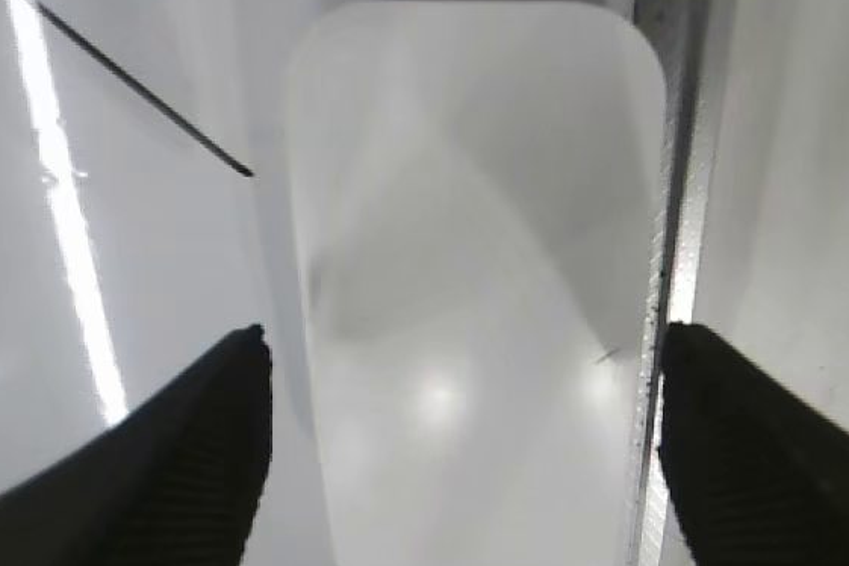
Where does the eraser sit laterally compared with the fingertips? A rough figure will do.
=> 3mm right, approximately.
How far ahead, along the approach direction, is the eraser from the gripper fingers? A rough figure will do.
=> 21mm forward.
